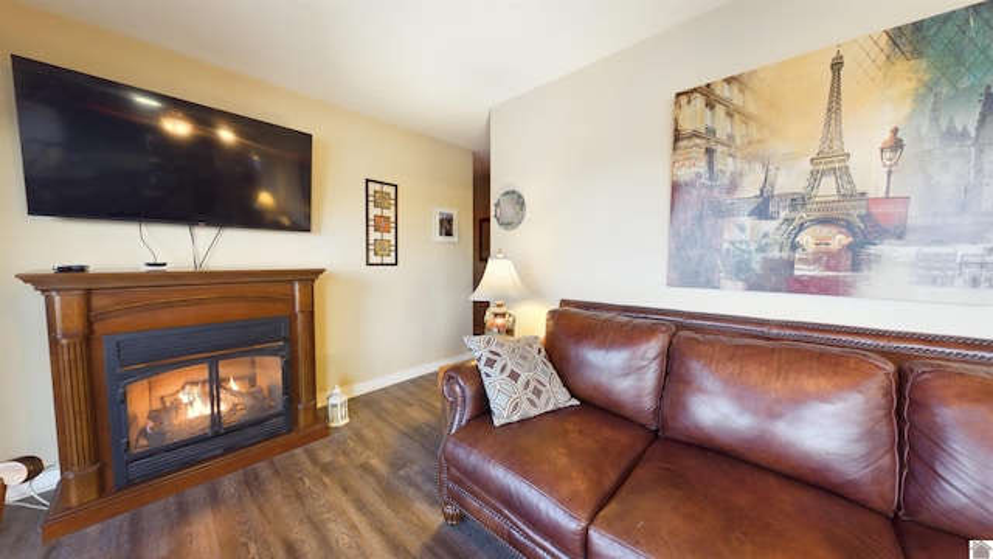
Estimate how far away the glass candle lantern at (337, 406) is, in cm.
242.0
